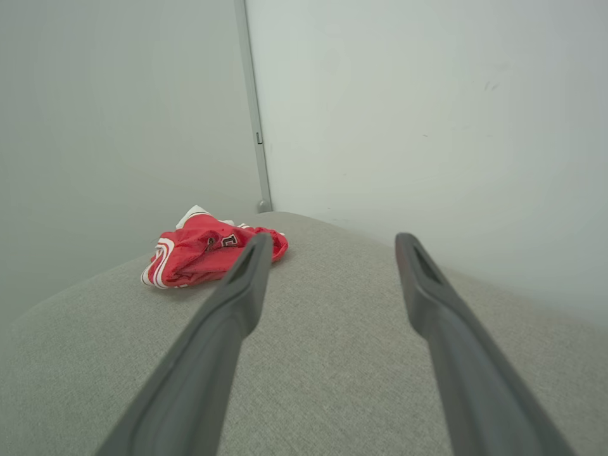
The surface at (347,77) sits 67.9 cm from the camera.
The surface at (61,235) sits 71.0 cm from the camera.
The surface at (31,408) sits 30.6 cm from the camera.
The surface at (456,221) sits 58.6 cm from the camera.
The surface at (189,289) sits 43.3 cm from the camera.
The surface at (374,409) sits 25.6 cm from the camera.
